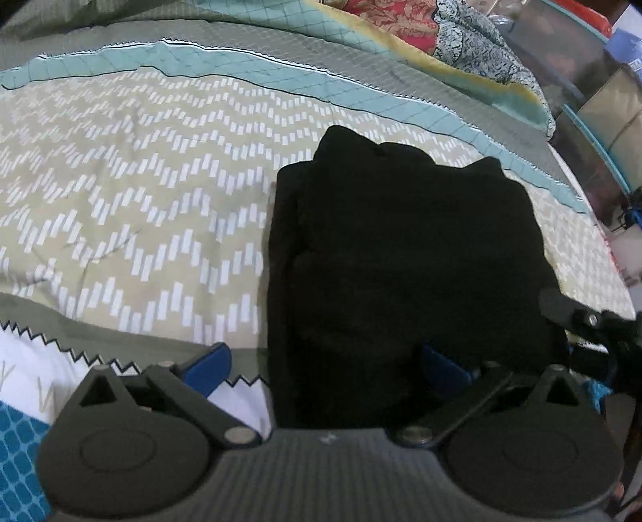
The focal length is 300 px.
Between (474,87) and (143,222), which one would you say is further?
(474,87)

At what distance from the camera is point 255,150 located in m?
0.214

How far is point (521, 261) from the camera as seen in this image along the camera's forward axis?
144 millimetres

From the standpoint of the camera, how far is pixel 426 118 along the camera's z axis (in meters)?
0.348

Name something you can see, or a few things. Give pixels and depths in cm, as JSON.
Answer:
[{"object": "patterned bedspread", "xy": [141, 201], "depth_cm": 15.6}]

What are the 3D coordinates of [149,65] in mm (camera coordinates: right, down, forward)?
(-197, -231, 222)

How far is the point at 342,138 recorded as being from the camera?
0.156 metres

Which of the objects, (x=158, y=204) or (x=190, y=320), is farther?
(x=158, y=204)

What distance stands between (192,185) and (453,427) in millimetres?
191

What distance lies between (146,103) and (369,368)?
0.893 ft

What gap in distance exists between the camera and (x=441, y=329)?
0.118 metres

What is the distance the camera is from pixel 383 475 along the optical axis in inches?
1.87

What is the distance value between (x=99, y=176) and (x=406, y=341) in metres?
0.208

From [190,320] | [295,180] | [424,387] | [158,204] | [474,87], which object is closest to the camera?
[424,387]

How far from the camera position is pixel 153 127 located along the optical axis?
186 mm

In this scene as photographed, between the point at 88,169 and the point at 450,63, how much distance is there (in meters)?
0.700

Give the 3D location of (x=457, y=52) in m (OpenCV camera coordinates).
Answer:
(0.287, -0.502, 0.487)

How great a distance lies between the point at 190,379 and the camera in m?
0.096
